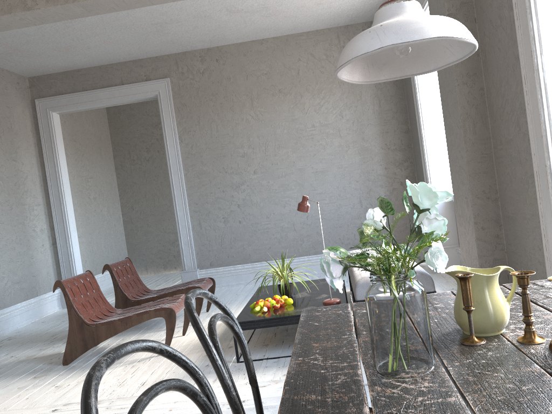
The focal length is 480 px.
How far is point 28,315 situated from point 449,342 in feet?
20.4

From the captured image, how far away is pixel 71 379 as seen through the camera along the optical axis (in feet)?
11.8

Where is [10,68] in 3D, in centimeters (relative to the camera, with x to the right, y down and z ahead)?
(-375, -182, 626)

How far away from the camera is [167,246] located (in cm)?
908

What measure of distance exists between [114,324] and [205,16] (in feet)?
11.5

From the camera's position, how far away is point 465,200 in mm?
3518

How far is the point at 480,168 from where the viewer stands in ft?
11.1

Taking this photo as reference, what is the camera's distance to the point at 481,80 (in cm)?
335

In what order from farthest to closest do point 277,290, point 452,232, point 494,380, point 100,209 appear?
1. point 100,209
2. point 452,232
3. point 277,290
4. point 494,380

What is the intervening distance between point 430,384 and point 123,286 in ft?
14.4

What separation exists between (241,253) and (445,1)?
168 inches

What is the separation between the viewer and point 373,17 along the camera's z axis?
625cm

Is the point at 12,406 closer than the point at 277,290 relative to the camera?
Yes

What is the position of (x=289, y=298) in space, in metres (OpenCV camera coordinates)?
(-0.06, 0.72, 3.74)

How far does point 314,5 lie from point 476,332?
512 centimetres

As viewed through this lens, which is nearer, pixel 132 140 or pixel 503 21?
pixel 503 21

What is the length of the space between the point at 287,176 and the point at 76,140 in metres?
3.78

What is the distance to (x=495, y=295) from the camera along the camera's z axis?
1.19 meters

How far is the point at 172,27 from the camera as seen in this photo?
5633mm

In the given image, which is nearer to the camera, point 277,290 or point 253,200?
point 277,290

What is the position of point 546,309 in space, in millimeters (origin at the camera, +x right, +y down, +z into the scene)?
(706, 289, 1346)

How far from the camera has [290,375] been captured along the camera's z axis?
3.64 ft

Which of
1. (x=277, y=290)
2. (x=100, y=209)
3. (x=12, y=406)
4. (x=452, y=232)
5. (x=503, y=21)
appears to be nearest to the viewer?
(x=503, y=21)
